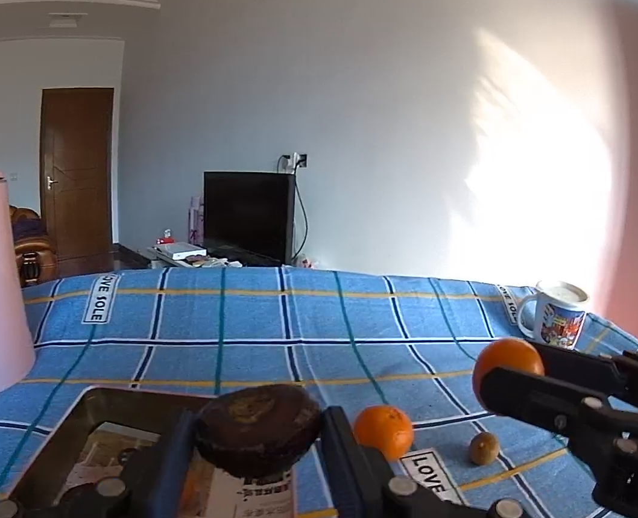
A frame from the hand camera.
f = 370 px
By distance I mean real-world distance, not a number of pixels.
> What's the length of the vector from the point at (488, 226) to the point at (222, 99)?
~1.85 meters.
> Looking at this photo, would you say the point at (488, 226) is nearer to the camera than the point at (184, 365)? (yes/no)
No.
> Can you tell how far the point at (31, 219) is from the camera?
~2.73 meters.
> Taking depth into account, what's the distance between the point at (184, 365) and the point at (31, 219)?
~3.54 meters.
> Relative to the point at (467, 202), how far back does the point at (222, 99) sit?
~0.97 meters.
